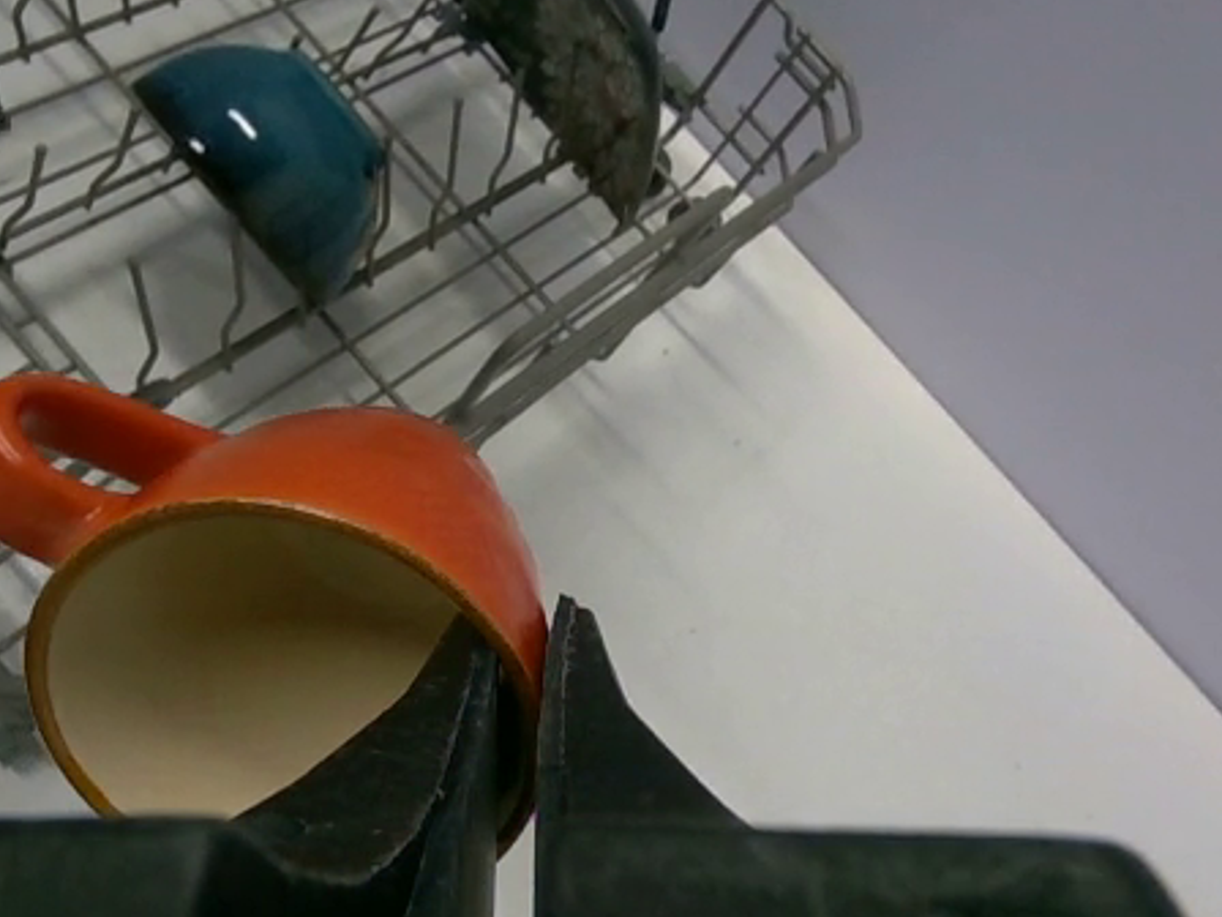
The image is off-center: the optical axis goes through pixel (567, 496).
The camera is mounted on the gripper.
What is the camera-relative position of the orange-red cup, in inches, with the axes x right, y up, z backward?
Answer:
(-1.9, -0.6, -6.1)
